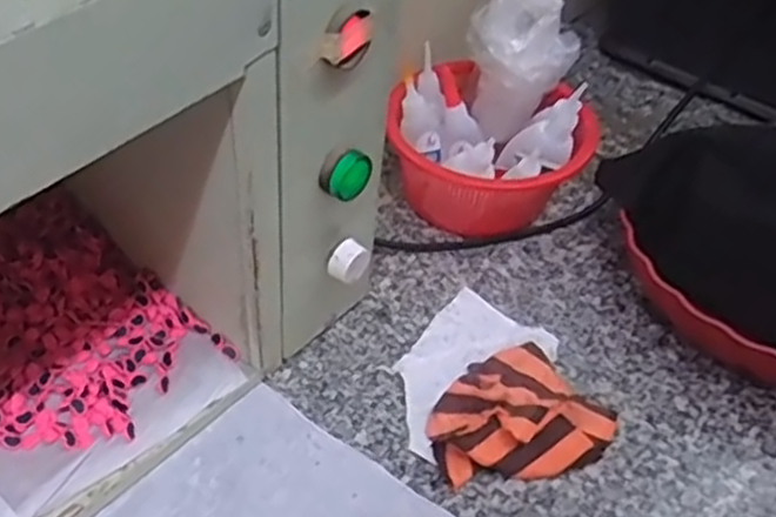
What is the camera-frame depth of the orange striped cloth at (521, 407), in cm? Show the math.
Edge pixels: (426, 421), (617, 421)
True size across the line of sight ≈ 11.8 cm
Size in the image = 617 − 426 = 191 px
Focal length ≈ 810 px
Depth = focal length × true size ÷ size in the image = 810 × 11.8 ÷ 191 = 50.0 cm
